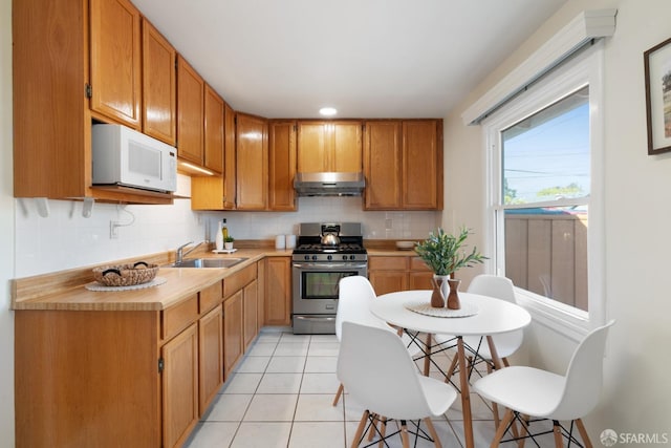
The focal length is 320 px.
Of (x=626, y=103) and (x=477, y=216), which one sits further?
(x=477, y=216)

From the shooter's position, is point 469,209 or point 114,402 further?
point 469,209

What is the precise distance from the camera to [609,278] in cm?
152

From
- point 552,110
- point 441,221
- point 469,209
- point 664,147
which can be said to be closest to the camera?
point 664,147

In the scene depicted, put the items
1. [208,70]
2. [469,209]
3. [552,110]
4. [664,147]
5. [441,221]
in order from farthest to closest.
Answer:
[441,221], [469,209], [208,70], [552,110], [664,147]

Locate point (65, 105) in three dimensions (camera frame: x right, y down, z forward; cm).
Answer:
(-121, -53, 143)

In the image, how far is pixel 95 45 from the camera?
1.47 metres

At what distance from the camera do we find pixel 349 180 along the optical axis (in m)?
3.58

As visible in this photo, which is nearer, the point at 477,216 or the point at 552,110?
the point at 552,110

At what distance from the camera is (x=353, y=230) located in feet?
13.2

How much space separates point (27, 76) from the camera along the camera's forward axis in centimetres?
146

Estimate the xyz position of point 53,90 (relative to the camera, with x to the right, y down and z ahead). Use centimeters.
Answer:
(-127, -60, 145)

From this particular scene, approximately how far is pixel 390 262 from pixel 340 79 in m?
1.96

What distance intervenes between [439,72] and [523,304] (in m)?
1.87

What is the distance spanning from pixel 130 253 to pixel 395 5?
2300mm

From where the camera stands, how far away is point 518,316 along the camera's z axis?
164 cm

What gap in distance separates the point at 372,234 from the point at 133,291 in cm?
288

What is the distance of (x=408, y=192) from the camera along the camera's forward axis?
377 cm

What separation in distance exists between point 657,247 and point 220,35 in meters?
2.51

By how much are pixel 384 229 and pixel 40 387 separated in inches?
132

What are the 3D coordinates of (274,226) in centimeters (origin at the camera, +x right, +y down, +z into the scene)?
(-78, 3, 406)

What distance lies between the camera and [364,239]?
4082 mm

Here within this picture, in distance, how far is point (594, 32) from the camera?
57.8 inches
